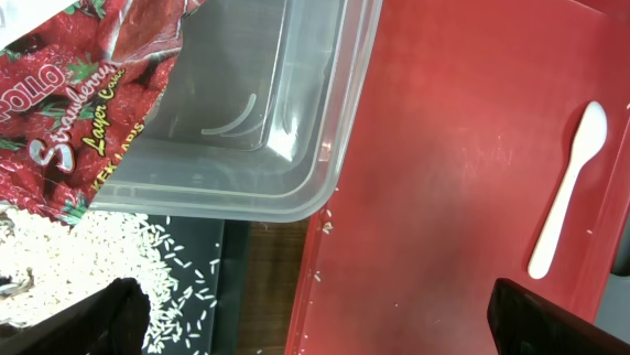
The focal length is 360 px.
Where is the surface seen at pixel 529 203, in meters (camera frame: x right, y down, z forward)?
(0.181, 0.022, 0.299)

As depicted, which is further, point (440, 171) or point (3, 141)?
point (440, 171)

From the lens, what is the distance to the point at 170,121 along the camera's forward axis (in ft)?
0.665

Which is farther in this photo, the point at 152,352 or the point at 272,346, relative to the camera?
the point at 272,346

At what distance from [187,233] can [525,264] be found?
0.283 m

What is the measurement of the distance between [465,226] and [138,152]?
239 mm

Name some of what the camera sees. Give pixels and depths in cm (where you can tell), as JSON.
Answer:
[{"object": "red tray", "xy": [324, 269], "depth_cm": 25.4}, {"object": "red-and-white wrapper", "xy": [65, 103], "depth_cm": 11.5}, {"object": "clear tub", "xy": [295, 137]}]

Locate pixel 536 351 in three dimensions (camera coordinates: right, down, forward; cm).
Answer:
(4.8, 3.7, 7.6)

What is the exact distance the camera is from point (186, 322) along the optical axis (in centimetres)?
23.2

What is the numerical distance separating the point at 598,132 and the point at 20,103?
15.10 inches

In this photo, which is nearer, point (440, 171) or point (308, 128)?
point (308, 128)

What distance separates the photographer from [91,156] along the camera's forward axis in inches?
4.35

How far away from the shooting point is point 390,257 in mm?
269

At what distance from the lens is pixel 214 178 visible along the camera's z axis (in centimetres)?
19.1

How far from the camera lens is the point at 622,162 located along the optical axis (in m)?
0.317

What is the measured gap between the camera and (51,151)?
10.6cm

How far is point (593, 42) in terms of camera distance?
284 millimetres

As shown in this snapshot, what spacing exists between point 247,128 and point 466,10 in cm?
17.4
